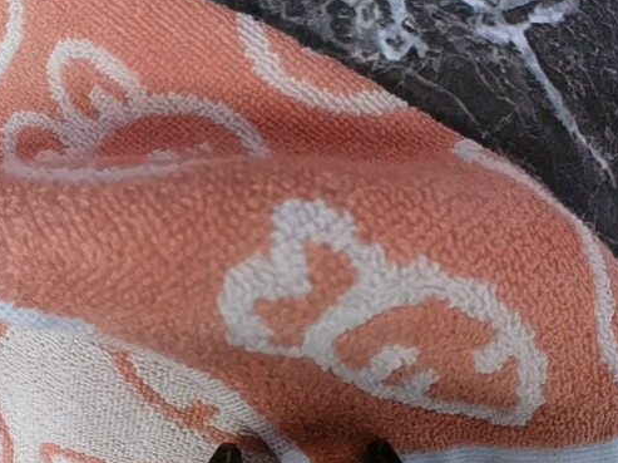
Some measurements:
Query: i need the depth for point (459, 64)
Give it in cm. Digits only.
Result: 8.8
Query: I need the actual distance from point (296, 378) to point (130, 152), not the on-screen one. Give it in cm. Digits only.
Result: 5.6
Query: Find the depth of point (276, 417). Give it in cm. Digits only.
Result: 8.8
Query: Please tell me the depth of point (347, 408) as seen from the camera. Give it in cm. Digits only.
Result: 8.3
